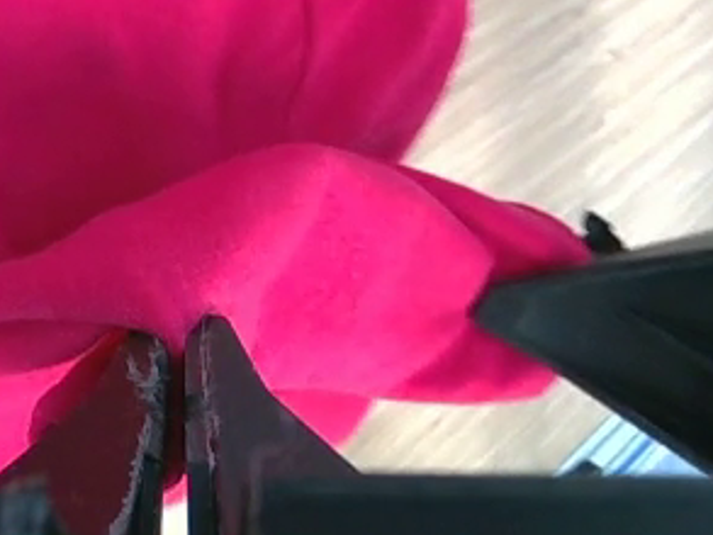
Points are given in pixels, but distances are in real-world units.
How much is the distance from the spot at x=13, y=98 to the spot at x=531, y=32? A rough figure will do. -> 0.23 m
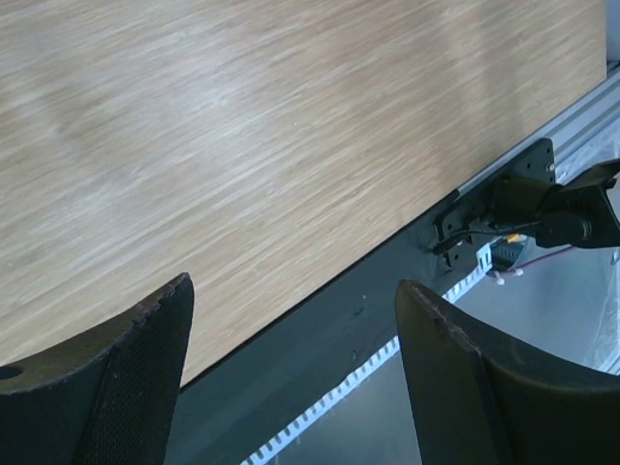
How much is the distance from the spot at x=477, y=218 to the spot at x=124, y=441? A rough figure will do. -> 0.48 m
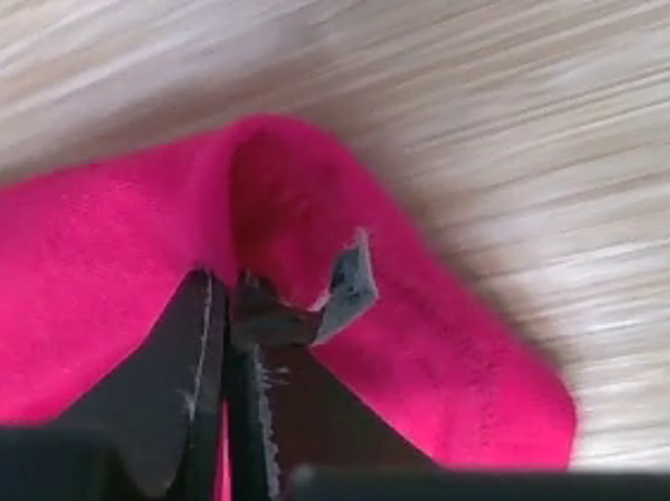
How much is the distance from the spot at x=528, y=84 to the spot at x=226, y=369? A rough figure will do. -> 0.06 m
